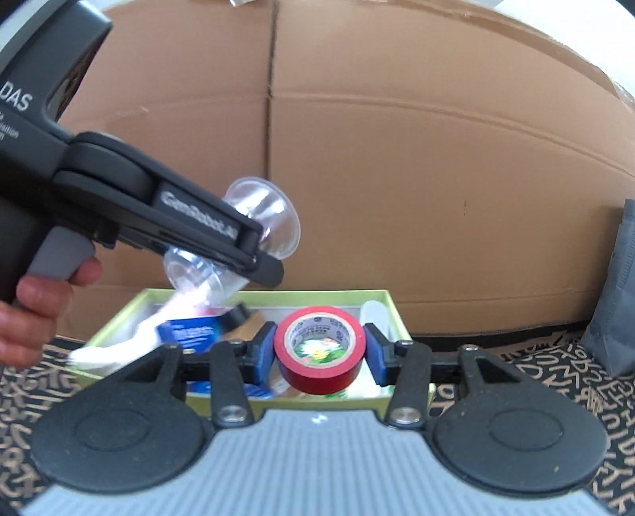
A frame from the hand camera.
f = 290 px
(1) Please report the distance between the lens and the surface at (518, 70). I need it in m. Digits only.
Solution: 0.248
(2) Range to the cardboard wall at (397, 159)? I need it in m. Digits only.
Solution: 0.286
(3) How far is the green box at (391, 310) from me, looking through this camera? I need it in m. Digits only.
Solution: 0.277
